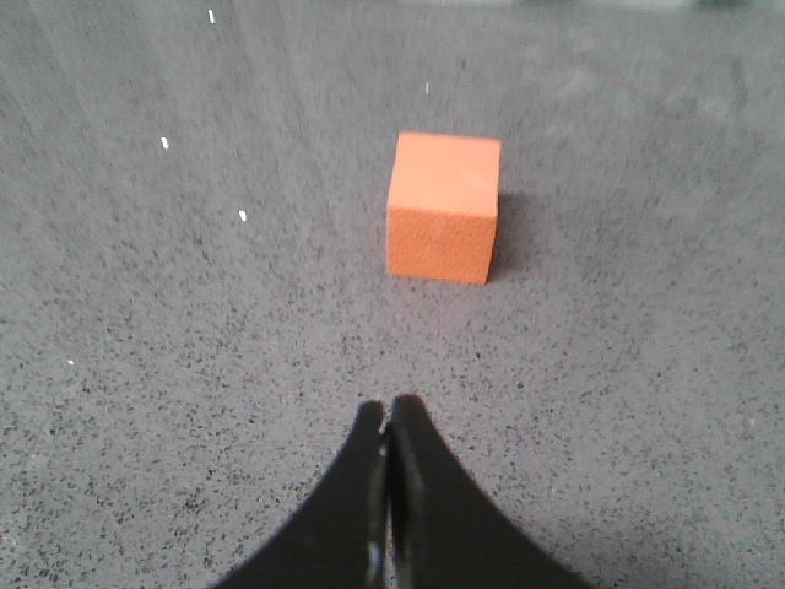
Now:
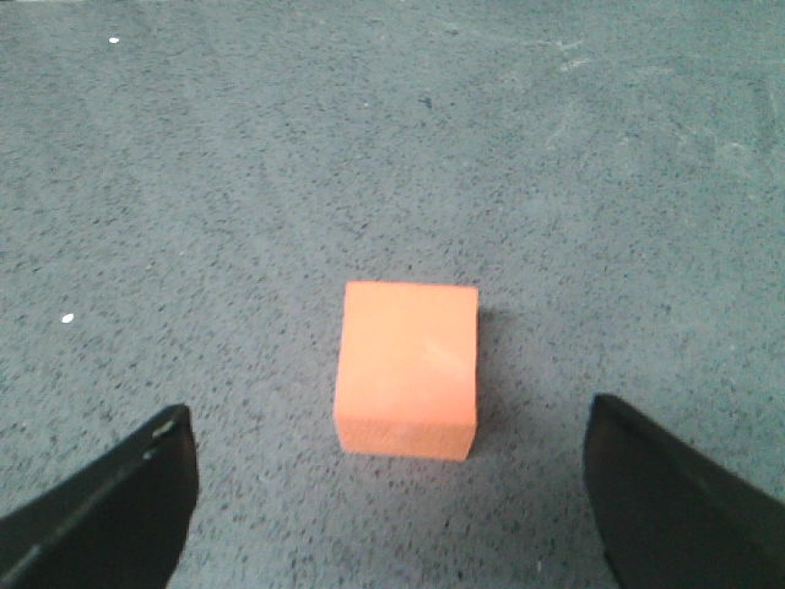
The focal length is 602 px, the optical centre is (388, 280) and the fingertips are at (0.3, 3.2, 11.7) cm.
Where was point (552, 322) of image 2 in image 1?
[560, 204]
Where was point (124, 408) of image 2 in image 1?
[212, 237]
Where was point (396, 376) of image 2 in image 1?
[436, 185]
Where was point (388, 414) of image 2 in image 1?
[428, 208]
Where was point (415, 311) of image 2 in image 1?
[451, 151]
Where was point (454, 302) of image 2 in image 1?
[482, 148]
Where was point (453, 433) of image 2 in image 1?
[478, 232]
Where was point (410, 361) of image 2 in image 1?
[447, 178]
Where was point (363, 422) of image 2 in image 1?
[408, 215]
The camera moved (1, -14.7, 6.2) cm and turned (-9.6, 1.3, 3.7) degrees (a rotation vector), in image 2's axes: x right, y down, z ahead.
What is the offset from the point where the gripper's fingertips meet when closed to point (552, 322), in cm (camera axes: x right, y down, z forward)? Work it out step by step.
In image 1: (560, 204)
Lens distortion: small
Corrected for the turn = (560, 204) rotated by (9.6, -1.3, -3.7) degrees = (543, 88)
Disparity in y = 88 − 322 = -234 px
Pixels from centre = 88 − 280 = -192 px
Depth = (focal length × move down − pixels from centre × move ahead) ÷ disparity = (602 × (-14.7) − (-192) × 6.2) ÷ (-234) = (-8849.4 − (-1190.4)) ÷ (-234) = -7659 ÷ (-234) = 32.7 cm
Right of the camera = (x − centre x) × depth ÷ focal length = (552 − 388) × 32.7 ÷ 602 = 8.9 cm
Down from the camera = (y − centre y) × depth ÷ focal length = (322 − 280) × 32.7 ÷ 602 = 2.3 cm
From the fingertips = (right, down, depth) − fingertips = (8.9, 2.3, 32.7) − (0.3, 3.2, 11.7) = (8.6, -0.9, 21.0) cm
Between the fingers? no
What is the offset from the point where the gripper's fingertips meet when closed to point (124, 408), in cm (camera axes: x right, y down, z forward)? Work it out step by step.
In image 1: (212, 237)
Lens distortion: small
Corrected for the turn = (212, 237) rotated by (9.6, -1.3, -3.7) degrees = (187, 145)
Disparity in y = 145 − 408 = -263 px
Pixels from centre = 145 − 280 = -135 px
Depth = (focal length × move down − pixels from centre × move ahead) ÷ disparity = (602 × (-14.7) − (-135) × 6.2) ÷ (-263) = (-8849.4 − (-837)) ÷ (-263) = -8012.4 ÷ (-263) = 30.5 cm
Right of the camera ≈ -13.2 cm
Down from the camera ≈ 6.4 cm
From the fingertips = (right, down, depth) − fingertips = (-13.2, 6.4, 30.5) − (0.3, 3.2, 11.7) = (-13.5, 3.2, 18.8) cm
Between the fingers? no
